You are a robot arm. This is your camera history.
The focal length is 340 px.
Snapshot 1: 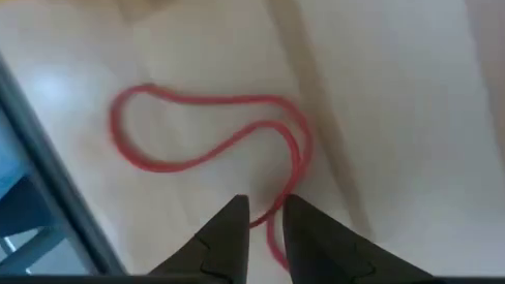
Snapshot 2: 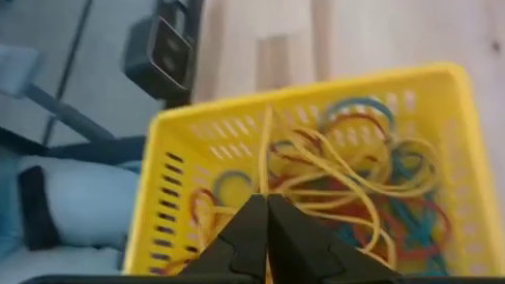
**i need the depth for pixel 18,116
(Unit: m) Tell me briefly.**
1.88 m from the camera.

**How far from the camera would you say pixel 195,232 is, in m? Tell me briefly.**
Somewhere near 0.20 m.

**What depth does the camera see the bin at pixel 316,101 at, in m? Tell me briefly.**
The camera is 0.16 m from the bin at pixel 316,101.

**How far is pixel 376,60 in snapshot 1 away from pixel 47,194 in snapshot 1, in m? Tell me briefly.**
Straight line: 0.12 m.

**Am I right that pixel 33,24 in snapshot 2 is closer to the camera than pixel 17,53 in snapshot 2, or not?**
nope

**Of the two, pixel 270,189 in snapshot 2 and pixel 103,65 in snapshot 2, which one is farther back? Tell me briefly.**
Looks like pixel 103,65 in snapshot 2.

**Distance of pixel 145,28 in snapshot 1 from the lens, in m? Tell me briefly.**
0.10 m.

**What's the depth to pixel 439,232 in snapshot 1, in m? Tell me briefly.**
It's roughly 0.10 m from the lens.

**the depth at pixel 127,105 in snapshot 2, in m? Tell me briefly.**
I'd say 1.52 m.

